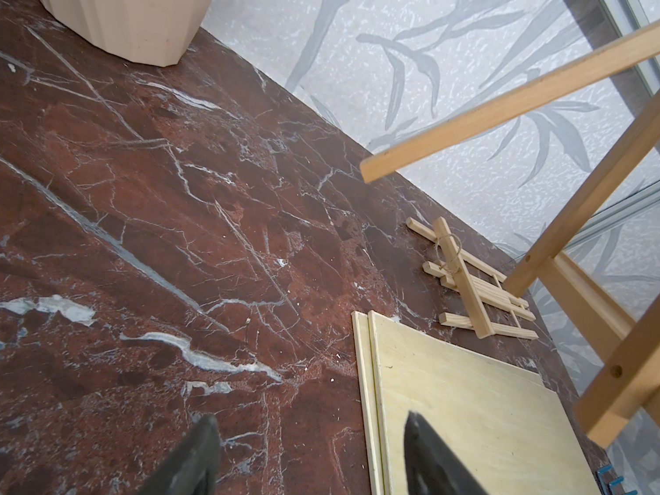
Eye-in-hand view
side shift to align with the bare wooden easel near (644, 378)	right: 18.8 cm
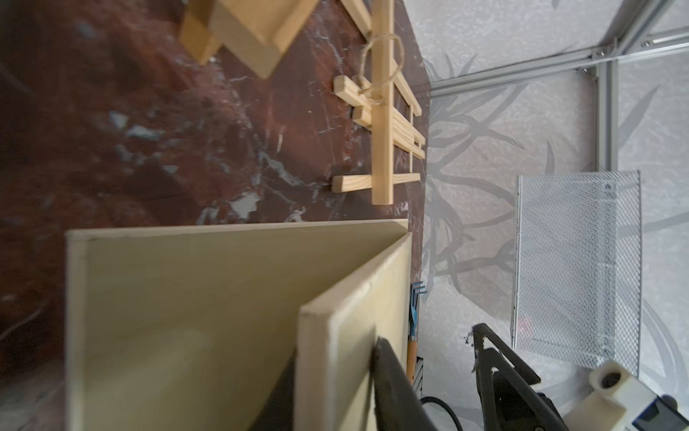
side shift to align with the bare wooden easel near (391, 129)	right: 5.6 cm
